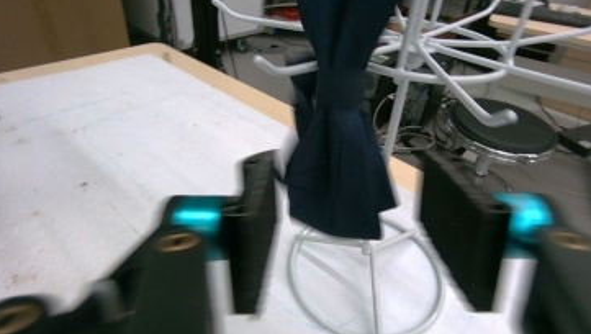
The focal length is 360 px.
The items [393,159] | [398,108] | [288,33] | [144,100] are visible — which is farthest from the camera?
[288,33]

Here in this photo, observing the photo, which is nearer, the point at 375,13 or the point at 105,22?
the point at 375,13

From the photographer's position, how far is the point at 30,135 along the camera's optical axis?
17.61 inches

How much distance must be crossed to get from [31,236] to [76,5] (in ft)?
5.980

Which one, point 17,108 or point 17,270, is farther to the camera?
point 17,108

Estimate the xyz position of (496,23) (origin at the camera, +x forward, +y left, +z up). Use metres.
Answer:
(1.134, -0.666, 0.474)

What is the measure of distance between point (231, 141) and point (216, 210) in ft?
1.295

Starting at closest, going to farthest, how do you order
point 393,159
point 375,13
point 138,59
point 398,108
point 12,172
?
point 375,13 → point 398,108 → point 12,172 → point 393,159 → point 138,59

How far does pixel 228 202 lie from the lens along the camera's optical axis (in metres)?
0.079

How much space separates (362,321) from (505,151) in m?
0.852

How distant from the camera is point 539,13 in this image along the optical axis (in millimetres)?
1193

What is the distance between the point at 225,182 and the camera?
0.398 meters

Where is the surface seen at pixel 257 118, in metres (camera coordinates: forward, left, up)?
(0.513, 0.053, 0.069)

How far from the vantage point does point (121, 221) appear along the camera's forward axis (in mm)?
344

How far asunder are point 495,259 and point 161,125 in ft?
1.544

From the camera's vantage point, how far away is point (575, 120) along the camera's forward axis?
1.930m

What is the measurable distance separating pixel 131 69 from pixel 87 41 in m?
1.501

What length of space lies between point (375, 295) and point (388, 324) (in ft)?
0.083

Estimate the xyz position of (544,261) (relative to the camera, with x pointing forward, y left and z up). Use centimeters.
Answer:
(6.2, -4.5, -1.7)

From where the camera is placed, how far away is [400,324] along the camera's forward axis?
0.898 ft

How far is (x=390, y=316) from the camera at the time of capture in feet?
0.916

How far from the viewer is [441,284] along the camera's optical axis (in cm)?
30.1

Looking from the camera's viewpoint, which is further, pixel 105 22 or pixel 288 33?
pixel 288 33
